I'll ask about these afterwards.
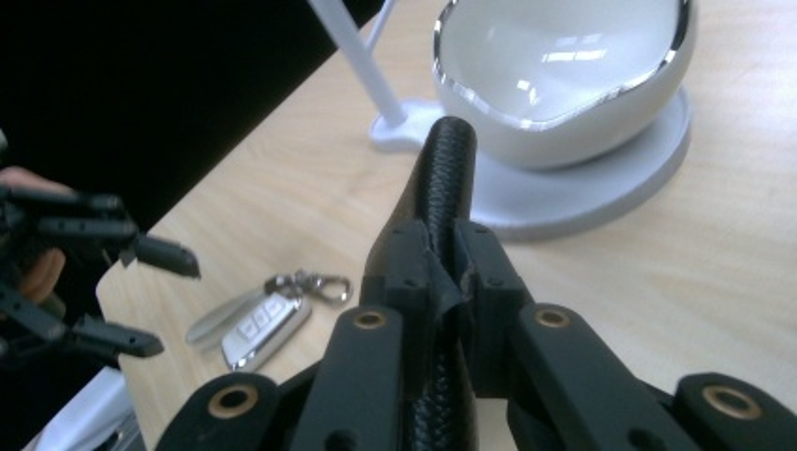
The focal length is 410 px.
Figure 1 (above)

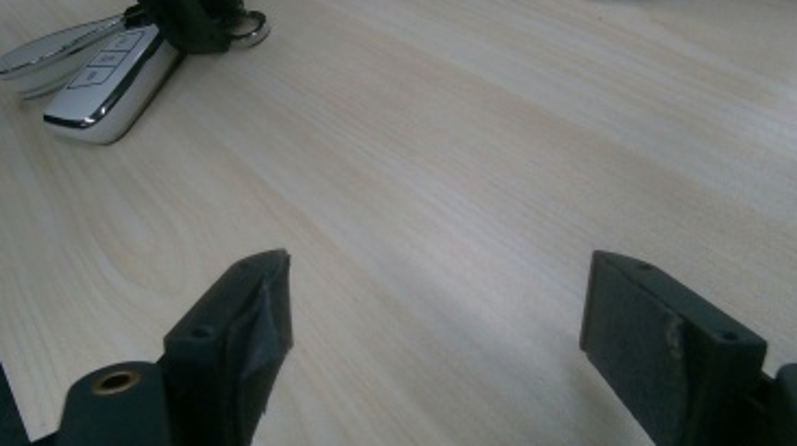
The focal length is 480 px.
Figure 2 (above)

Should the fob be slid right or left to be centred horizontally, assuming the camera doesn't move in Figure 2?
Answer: Right
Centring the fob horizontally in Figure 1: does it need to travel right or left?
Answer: Right
